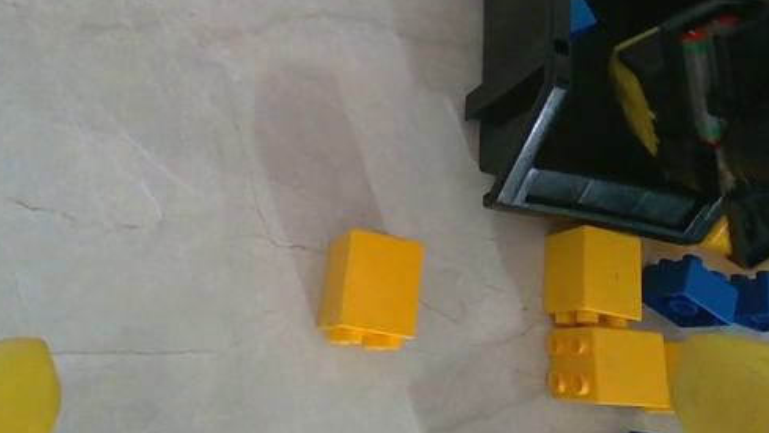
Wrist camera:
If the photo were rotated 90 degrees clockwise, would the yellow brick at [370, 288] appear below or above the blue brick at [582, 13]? Above.
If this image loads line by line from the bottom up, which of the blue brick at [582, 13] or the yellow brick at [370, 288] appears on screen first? The yellow brick.
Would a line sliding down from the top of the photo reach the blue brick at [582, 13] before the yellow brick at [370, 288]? Yes.
